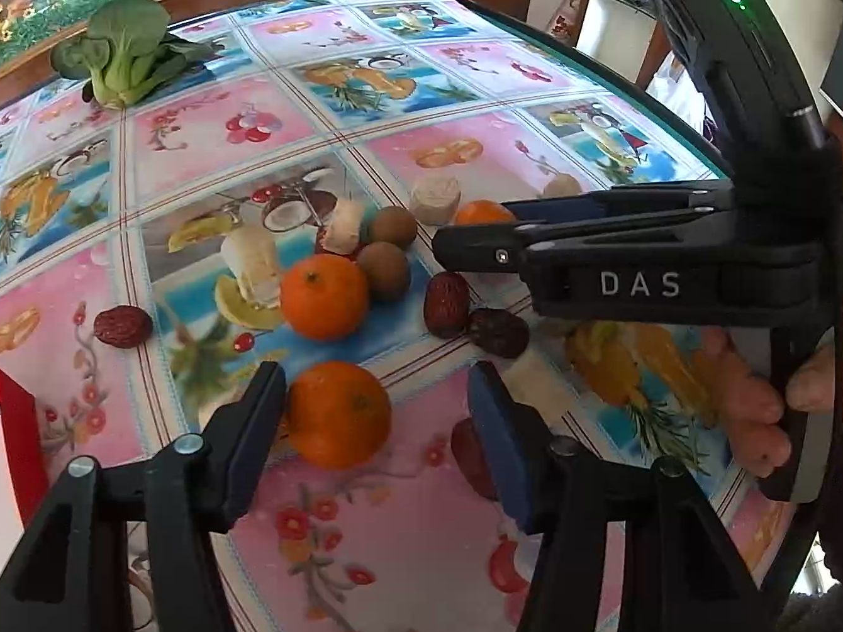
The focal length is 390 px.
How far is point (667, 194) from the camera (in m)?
0.12
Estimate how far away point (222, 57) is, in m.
0.33
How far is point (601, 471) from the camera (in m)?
0.06
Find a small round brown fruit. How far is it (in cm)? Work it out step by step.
Pixel: (384, 263)
Opposite edges: (374, 242), (398, 299)
Span in pixels = √((398 − 374)² + (299 − 242)²) = 62 px
Real span ≈ 2.5 cm
Depth = focal length × real span ÷ span in pixels = 390 × 2.5 ÷ 62 = 15.7 cm
